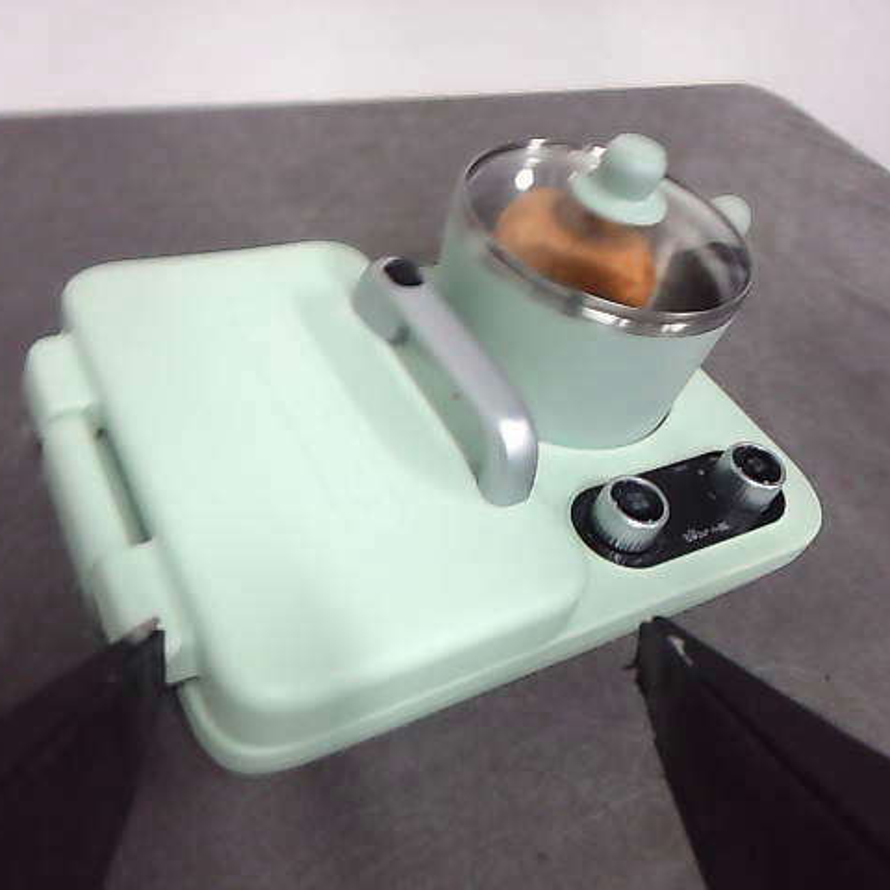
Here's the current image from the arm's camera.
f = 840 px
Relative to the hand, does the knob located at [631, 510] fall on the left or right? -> right
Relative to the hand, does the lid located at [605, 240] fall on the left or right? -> right
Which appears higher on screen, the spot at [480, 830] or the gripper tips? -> the gripper tips
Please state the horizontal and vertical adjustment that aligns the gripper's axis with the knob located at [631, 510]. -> right 106 mm, then down 97 mm
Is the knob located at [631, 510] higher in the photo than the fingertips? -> yes
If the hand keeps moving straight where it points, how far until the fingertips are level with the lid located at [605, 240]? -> 331 mm
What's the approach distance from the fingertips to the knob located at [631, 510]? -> 257 mm
